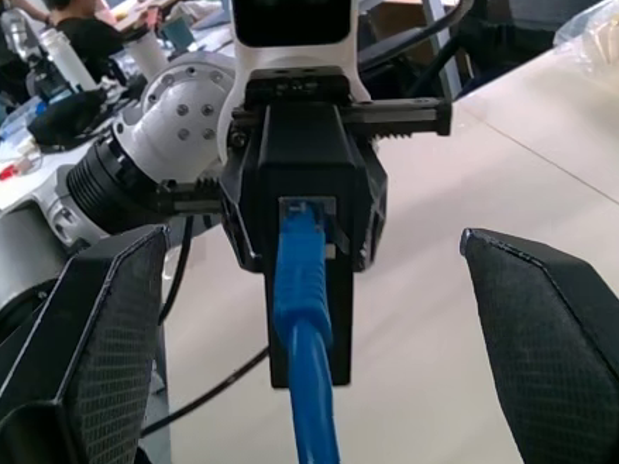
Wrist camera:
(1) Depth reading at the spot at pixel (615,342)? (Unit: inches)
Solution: That's 2.6 in.
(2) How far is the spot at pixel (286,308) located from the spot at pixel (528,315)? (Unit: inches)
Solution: Around 1.4 in, point to point.
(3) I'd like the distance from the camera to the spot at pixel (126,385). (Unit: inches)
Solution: Maybe 2.9 in.
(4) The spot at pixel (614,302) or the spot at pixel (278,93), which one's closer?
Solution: That would be the spot at pixel (614,302).
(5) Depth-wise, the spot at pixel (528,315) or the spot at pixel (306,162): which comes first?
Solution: The spot at pixel (528,315), it seems.
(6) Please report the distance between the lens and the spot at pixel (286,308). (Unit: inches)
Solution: The camera is 3.6 in from the spot at pixel (286,308).
